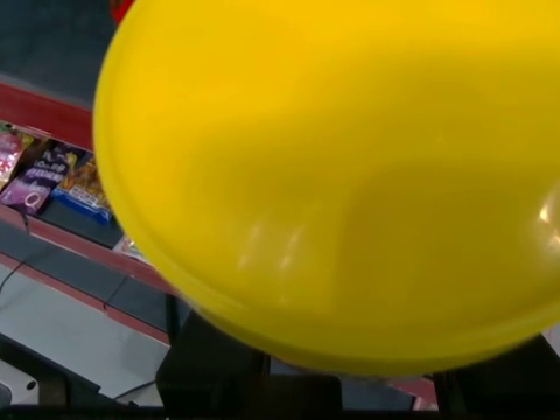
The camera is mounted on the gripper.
Prompt: Could you check if point (19, 371) is closer to the camera than 7 in?
Response: no

Prompt: Check whether the distance from the camera to point (50, 315) is below 20 in.
Response: no

Prompt: Which is the more faraway one, point (56, 350) or point (98, 197)? Use a full sentence.
Response: Of point (56, 350) and point (98, 197), the one farther from the camera is point (56, 350).

Prompt: Range to point (85, 198)? Tell me briefly.
Response: The camera's distance to point (85, 198) comes out to 31.9 in.

